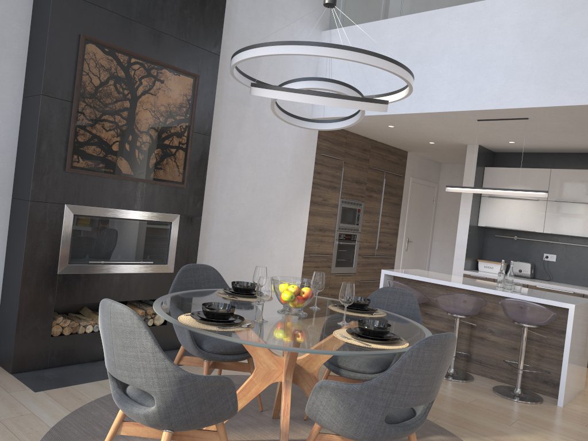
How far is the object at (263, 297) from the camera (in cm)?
252.5
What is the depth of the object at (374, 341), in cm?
243.6
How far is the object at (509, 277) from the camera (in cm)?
476.5
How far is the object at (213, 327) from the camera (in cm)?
241.6
